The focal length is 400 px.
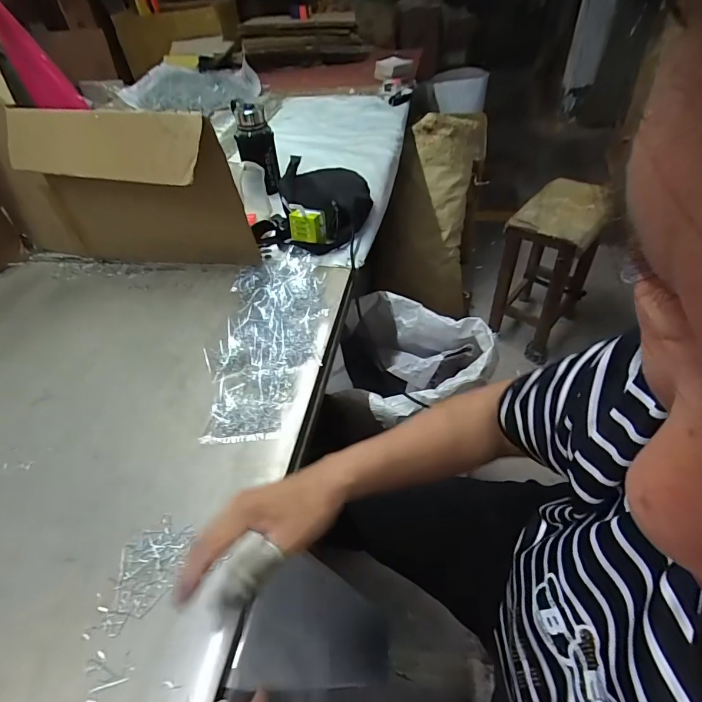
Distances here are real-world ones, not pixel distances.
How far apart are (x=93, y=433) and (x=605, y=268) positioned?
1.87 m

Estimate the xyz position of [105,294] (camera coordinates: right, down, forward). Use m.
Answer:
(-0.436, -0.100, 0.715)

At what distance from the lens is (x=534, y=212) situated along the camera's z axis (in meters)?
1.32

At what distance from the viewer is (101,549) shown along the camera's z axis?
1.332 ft

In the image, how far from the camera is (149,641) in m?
0.35

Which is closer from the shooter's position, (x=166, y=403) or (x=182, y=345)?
(x=166, y=403)

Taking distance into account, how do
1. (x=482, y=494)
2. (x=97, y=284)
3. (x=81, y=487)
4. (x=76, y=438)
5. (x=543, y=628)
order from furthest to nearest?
(x=97, y=284) → (x=482, y=494) → (x=76, y=438) → (x=81, y=487) → (x=543, y=628)

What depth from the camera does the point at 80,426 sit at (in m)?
0.52

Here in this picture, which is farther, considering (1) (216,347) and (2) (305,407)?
(1) (216,347)

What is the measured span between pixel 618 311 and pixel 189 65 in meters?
2.21

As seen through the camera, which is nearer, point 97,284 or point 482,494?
point 482,494

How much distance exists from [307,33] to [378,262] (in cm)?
161.7

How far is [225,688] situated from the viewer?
0.33 meters

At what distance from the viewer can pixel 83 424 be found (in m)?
0.52

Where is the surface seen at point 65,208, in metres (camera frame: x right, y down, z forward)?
(-0.537, -0.268, 0.758)

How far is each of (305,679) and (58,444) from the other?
0.39 metres

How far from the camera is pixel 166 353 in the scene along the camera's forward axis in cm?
59.1

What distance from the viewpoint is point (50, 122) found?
1.958ft

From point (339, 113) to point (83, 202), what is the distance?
3.582 feet

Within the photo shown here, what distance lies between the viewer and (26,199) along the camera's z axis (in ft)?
2.52

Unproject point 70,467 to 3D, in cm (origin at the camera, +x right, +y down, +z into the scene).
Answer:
(-33.0, 13.7, 47.4)

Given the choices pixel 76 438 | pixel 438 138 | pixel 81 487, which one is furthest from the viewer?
pixel 438 138

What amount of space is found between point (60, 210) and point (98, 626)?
0.73 m
